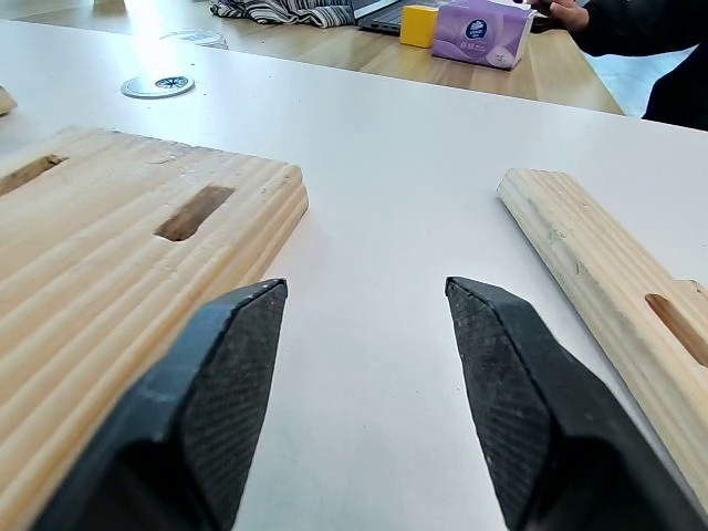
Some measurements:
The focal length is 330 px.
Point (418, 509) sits 0.100 m from the camera.
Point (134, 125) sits 0.260 m from the camera.
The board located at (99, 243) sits 0.133 m from the camera.
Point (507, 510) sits 0.066 m from the camera.
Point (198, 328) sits 0.068 m from the camera.
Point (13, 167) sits 0.166 m from the camera.
